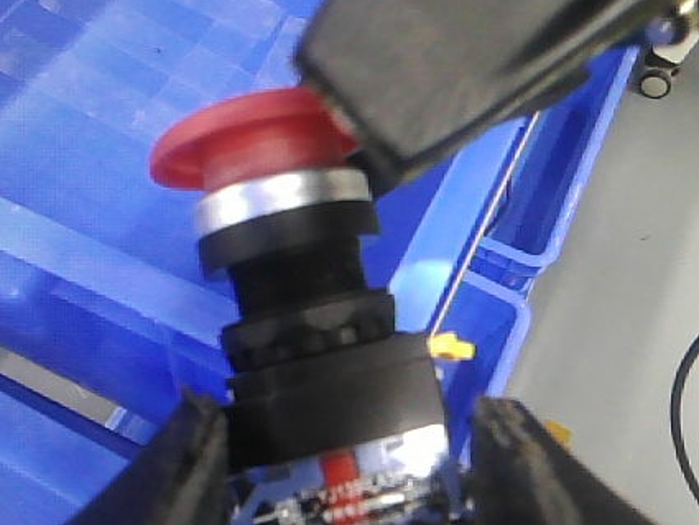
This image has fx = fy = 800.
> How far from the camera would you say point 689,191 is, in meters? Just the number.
1.318
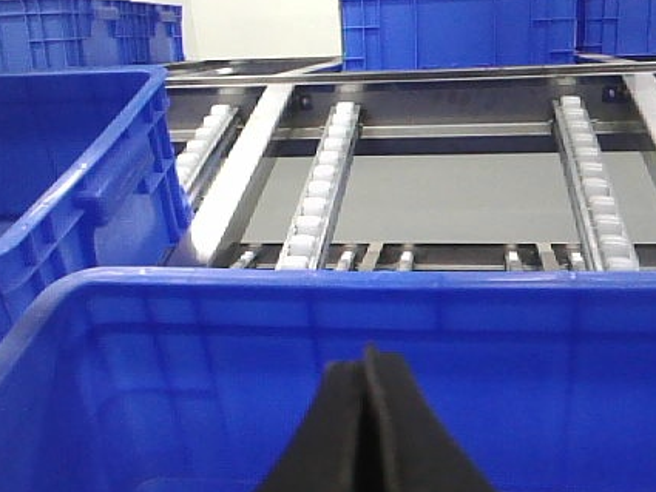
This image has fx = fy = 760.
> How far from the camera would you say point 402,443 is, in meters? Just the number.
0.088
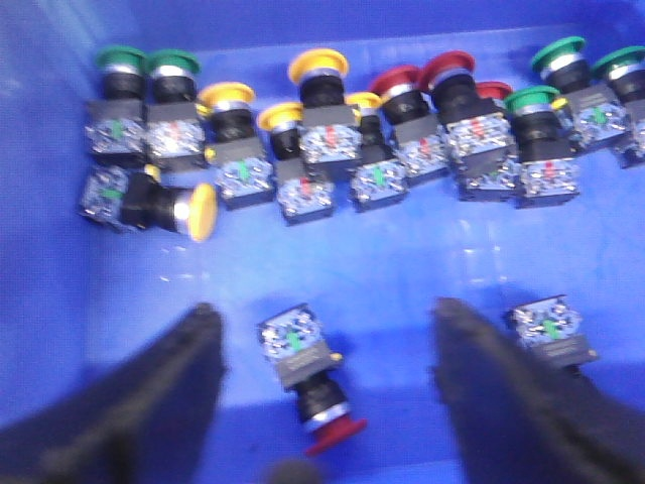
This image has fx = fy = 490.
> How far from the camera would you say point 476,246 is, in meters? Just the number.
0.337
